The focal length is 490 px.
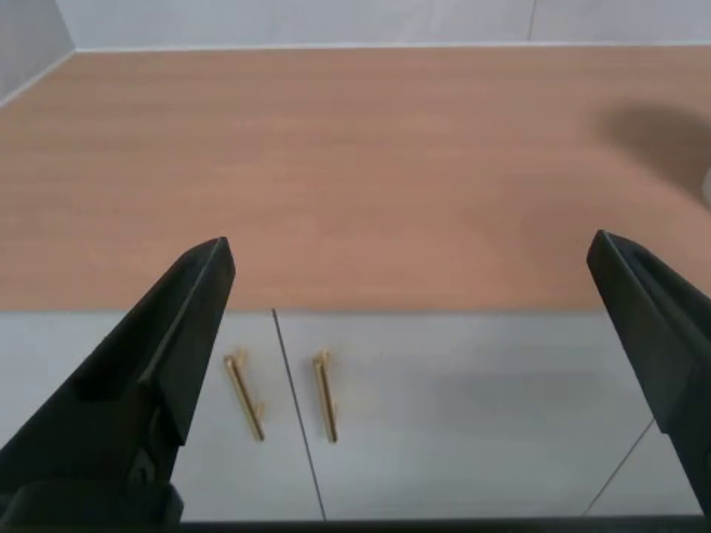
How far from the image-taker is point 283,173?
0.526 meters

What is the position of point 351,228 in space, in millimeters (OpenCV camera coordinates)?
(-2, -35, 452)

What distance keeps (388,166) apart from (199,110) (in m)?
0.290

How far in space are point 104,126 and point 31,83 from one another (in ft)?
0.740

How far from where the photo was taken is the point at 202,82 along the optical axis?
725 millimetres

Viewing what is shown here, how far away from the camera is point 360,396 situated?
0.507m

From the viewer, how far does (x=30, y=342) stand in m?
0.439

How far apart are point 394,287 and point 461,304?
55mm

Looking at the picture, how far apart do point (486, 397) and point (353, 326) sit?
191mm

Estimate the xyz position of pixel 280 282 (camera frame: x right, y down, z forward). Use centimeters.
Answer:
(-6.1, 1.3, 40.4)

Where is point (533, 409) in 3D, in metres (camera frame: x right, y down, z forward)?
(0.201, 0.161, 0.527)

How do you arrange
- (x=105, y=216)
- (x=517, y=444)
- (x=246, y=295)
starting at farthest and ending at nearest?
(x=517, y=444) → (x=105, y=216) → (x=246, y=295)

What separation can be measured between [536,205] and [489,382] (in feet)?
0.608

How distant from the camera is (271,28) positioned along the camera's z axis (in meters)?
0.816

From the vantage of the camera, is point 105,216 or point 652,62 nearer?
point 105,216

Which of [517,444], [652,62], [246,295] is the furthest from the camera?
[652,62]

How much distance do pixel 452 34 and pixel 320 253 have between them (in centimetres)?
58.0

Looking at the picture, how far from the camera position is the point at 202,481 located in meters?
0.709

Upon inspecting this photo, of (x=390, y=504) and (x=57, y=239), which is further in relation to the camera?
(x=390, y=504)

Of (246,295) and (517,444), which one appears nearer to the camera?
(246,295)

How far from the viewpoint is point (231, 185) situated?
0.513 meters

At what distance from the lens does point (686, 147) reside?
54.7 cm

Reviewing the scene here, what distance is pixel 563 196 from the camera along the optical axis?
479 millimetres
